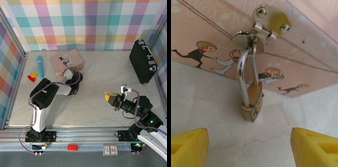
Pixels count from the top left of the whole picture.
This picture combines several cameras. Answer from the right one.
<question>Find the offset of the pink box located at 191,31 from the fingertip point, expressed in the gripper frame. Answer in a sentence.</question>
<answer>The fingertips will meet the pink box located at 191,31 after a gripper-frame move of 0.034 m to the left, 0.065 m up and 0.016 m forward.</answer>
